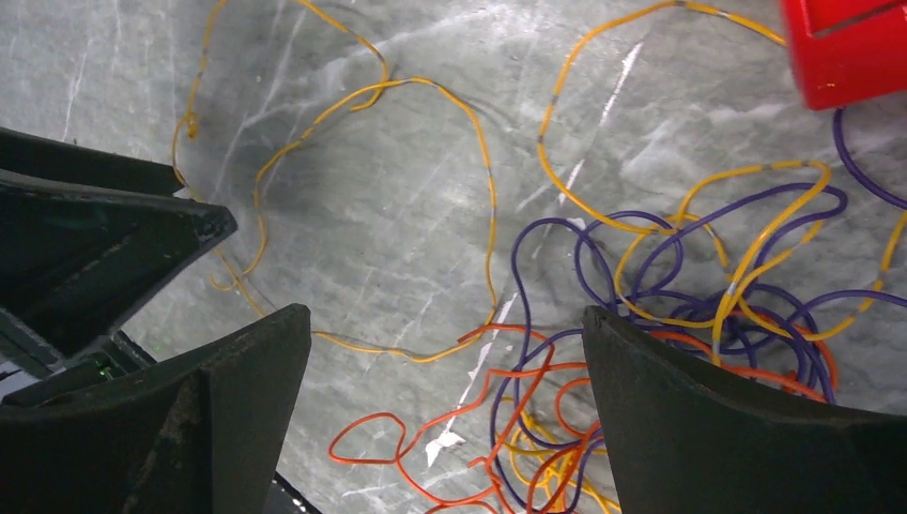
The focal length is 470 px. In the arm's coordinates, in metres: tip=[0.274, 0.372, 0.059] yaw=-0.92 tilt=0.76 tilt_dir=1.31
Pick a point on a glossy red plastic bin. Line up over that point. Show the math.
Glossy red plastic bin: pixel (845, 32)
Spot straight below the gripper: (504, 273)
Offset right in the image ≈ 0.090 m
Offset up in the image ≈ 0.076 m
Image right, in the arm's axes = (cos(yaw), sin(yaw)) = (cos(-0.92), sin(-0.92)) = (0.606, -0.796)
Image up, in the arm's axes = (-sin(yaw), cos(yaw)) = (0.796, 0.606)
Move = offset right × image right + offset up × image up = 0.090 × (0.606, -0.796) + 0.076 × (0.796, 0.606) = (0.115, -0.026) m
Goal = tip + move = (0.274, 0.372) + (0.115, -0.026) = (0.389, 0.346) m
Length of the move = √(0.115² + (-0.026)²) = 0.118 m
Already lined up (within 0.02 m)? 0.118 ≥ 0.02, so no
